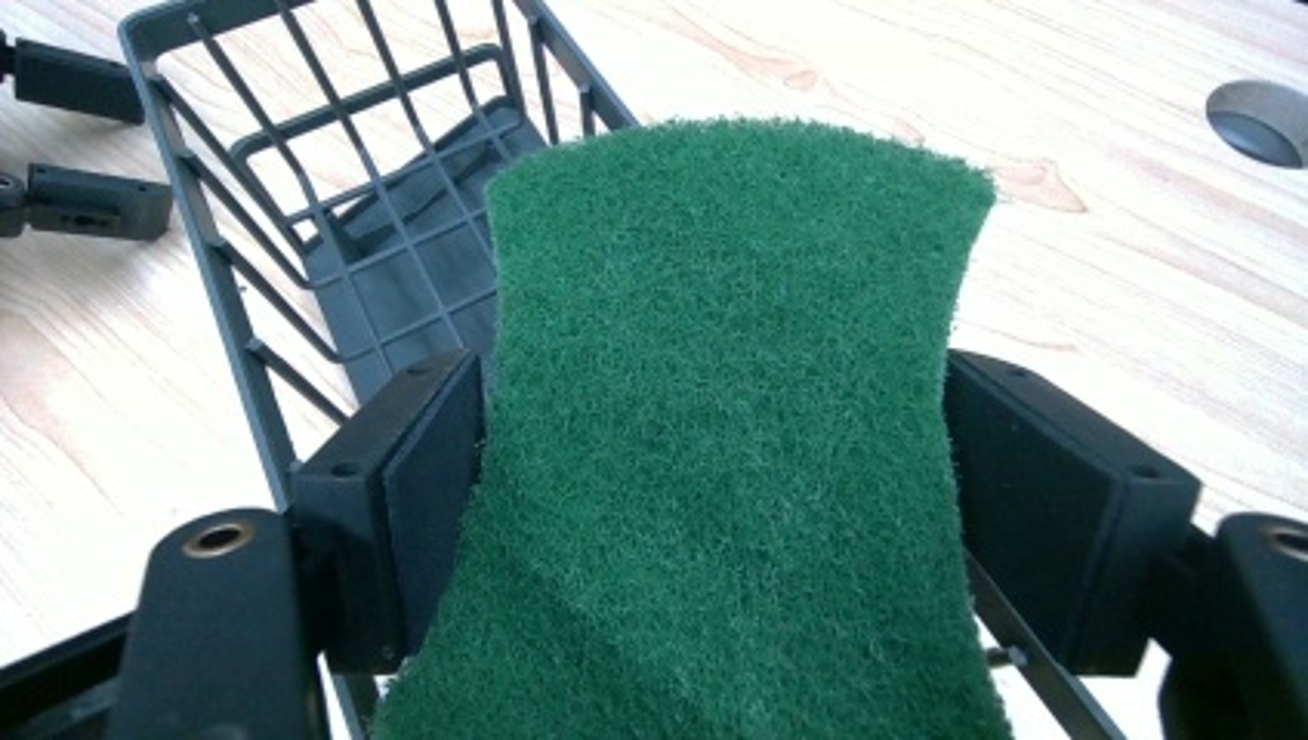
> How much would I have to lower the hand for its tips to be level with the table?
Approx. 4 inches
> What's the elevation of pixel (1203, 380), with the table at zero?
Approx. 0 inches
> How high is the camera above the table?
Approx. 8 inches
